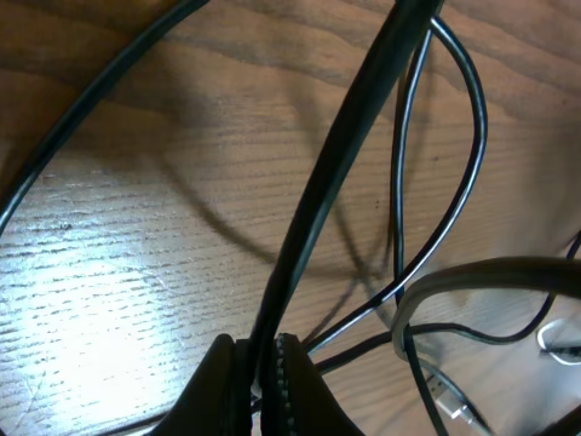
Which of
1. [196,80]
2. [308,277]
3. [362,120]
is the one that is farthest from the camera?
[308,277]

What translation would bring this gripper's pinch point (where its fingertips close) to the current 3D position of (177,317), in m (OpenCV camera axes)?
(-0.033, 0.003, 0.047)

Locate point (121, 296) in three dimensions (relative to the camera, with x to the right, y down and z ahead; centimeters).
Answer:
(-5.6, 2.6, 12.6)

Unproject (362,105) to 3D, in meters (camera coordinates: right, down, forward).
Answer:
(0.012, -0.019, 0.067)

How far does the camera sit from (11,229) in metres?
0.101

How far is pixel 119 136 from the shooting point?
108 mm

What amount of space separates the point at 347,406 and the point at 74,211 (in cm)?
19.2

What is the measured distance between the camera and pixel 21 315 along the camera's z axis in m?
0.110

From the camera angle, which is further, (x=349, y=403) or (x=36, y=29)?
(x=349, y=403)

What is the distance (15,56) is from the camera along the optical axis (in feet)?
0.288

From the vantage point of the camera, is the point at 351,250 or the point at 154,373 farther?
the point at 351,250

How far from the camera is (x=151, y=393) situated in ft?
0.486

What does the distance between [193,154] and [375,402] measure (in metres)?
0.203

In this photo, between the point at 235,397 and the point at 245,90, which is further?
the point at 245,90

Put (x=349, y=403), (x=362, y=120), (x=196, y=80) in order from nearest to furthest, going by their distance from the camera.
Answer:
(x=362, y=120), (x=196, y=80), (x=349, y=403)

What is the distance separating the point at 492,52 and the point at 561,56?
0.062m

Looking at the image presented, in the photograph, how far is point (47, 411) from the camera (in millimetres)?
126

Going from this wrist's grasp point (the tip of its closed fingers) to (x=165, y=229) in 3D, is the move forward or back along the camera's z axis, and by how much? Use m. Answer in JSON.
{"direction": "forward", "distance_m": 0.032}

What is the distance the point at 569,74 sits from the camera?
0.231 meters

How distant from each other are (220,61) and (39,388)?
120 millimetres

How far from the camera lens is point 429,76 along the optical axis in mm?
169

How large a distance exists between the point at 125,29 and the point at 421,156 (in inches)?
5.36

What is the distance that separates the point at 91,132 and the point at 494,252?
246 mm

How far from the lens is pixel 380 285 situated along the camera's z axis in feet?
0.673

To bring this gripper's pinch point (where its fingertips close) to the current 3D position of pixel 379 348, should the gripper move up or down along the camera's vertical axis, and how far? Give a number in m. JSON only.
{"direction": "down", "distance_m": 0.040}

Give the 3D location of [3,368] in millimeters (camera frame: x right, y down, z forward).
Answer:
(-88, 46, 113)

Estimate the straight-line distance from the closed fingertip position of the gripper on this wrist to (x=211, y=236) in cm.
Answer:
5.4
